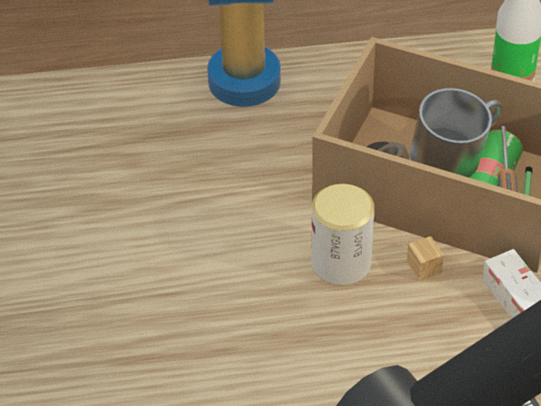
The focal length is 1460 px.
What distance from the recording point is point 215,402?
1675 millimetres

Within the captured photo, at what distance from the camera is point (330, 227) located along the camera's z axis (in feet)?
5.609

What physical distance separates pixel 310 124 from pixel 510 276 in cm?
38.0

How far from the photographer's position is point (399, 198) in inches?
71.05

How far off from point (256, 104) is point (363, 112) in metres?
0.150

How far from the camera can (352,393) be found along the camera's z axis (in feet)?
4.310

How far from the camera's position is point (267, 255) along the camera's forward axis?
1822 millimetres

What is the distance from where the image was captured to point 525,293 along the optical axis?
172.7cm

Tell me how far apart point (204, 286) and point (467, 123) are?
1.286 feet

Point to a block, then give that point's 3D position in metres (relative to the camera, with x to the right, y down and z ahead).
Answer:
(424,258), at (0.187, 0.067, 1.768)

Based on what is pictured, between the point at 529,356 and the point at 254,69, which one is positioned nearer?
the point at 529,356

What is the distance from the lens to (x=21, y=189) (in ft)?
6.247

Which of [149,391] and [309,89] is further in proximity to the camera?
[309,89]

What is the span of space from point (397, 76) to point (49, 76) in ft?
1.617

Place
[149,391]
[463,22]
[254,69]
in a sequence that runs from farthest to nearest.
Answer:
[463,22] → [254,69] → [149,391]

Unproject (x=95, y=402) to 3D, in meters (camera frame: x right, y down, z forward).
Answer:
(-0.201, 0.229, 1.678)

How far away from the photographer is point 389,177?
1785 millimetres

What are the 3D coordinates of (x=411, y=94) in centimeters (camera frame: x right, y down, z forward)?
(18.7, -14.5, 194.4)
